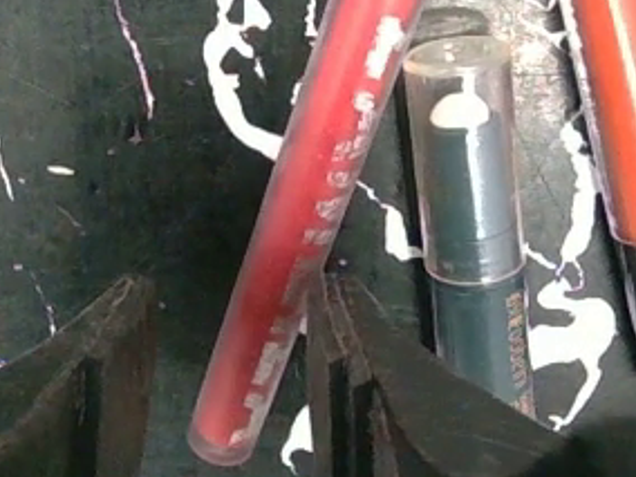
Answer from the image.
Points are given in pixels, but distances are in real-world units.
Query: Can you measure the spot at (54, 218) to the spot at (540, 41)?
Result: About 3.5 inches apart.
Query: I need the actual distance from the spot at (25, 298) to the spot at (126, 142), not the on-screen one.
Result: Best guess: 1.5 inches.
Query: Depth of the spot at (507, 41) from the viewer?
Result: It's roughly 5.5 inches from the lens.
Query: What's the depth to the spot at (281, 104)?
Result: Close to 5.7 inches.
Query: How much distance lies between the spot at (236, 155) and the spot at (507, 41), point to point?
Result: Around 1.9 inches, point to point.
